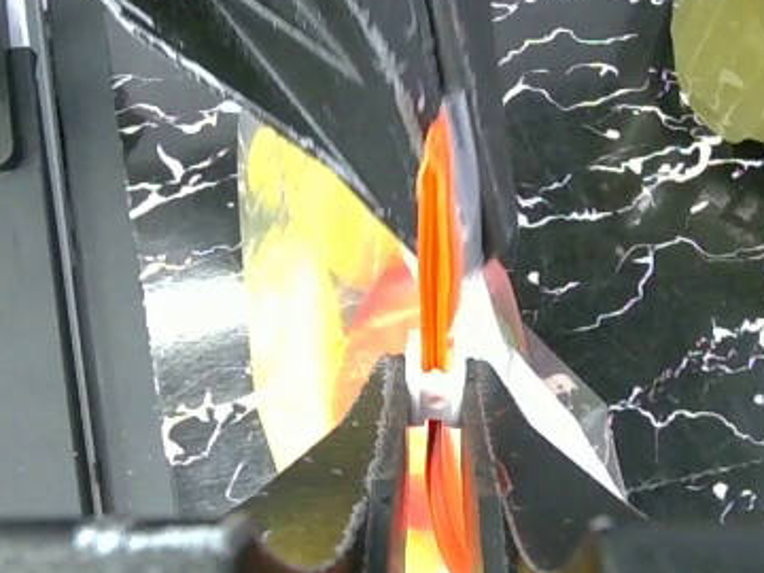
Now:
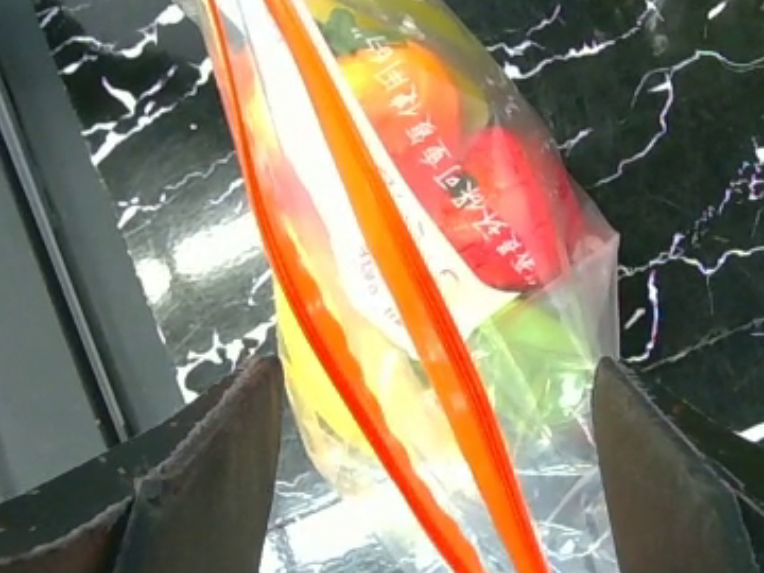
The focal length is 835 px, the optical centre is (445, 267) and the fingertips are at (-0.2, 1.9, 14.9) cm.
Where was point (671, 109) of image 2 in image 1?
[649, 280]
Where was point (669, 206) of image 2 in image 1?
[634, 362]
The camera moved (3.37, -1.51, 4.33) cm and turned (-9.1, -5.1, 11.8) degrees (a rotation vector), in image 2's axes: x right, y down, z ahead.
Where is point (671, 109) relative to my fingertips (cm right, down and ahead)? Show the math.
In image 1: (649, 280)
Lens distortion: small
Without the rotation = (649, 280) rotated by (9.1, 5.1, -11.8) degrees = (717, 94)
Shift in x = 717 − 671 = 46 px
Pixels from centre = 717 − 445 = 272 px
Depth = (focal length × move right − pixels from centre × move ahead) ÷ shift = (835 × 3.37 − 272 × 4.33) ÷ 46 = (2813.95 − 1177.76) ÷ 46 = 1636.19 ÷ 46 = 35.6 cm
Right of the camera = (x − centre x) × depth ÷ focal length = (671 − 445) × 35.6 ÷ 835 = 9.6 cm
Down from the camera = (y − centre y) × depth ÷ focal length = (109 − 267) × 35.6 ÷ 835 = -6.7 cm
From the fingertips = (right, down, depth) − fingertips = (9.6, -6.7, 35.6) − (-0.2, 1.9, 14.9) = (9.8, -8.6, 20.7) cm
Would the fingertips close on that exact spot? no
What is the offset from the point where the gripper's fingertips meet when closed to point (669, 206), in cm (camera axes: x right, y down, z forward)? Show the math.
In image 1: (634, 362)
Lens distortion: small
Without the rotation = (634, 362) rotated by (9.1, 5.1, -11.8) degrees = (715, 181)
Shift in x = 715 − 669 = 46 px
Pixels from centre = 715 − 445 = 270 px
Depth = (focal length × move right − pixels from centre × move ahead) ÷ shift = (835 × 3.37 − 270 × 4.33) ÷ 46 = (2813.95 − 1169.1) ÷ 46 = 1644.85 ÷ 46 = 35.8 cm
Right of the camera = (x − centre x) × depth ÷ focal length = (669 − 445) × 35.8 ÷ 835 = 9.6 cm
Down from the camera = (y − centre y) × depth ÷ focal length = (206 − 267) × 35.8 ÷ 835 = -2.6 cm
From the fingertips = (right, down, depth) − fingertips = (9.6, -2.6, 35.8) − (-0.2, 1.9, 14.9) = (9.8, -4.5, 20.9) cm
Would the fingertips close on that exact spot? no
